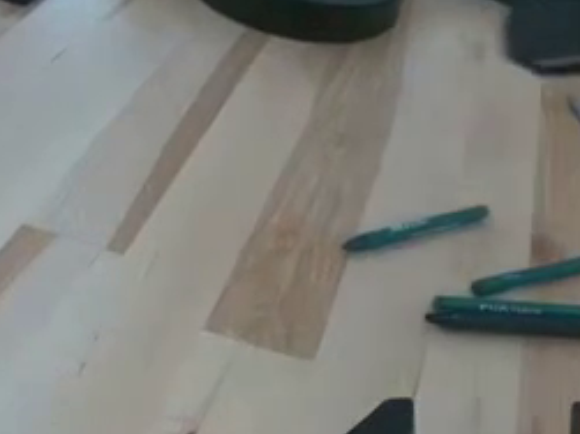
Give me the depth of point <47, 377>. [cm] Answer: about 28.0 cm
Going by depth from the camera, is point <54, 100> the nearer one relative to point <333, 432>? Yes or no? Answer: no
Determine whether point <149, 95> or point <123, 201> is closer to the camera. Answer: point <123, 201>
From the camera's point of view, is point <363, 402> or point <578, 91> farther away? Answer: point <578, 91>
what's the real distance point <333, 432> to point <123, 201>
[cm] Answer: about 14.7 cm
distance from point <578, 91> to point <149, 95>? [cm] Answer: about 29.0 cm
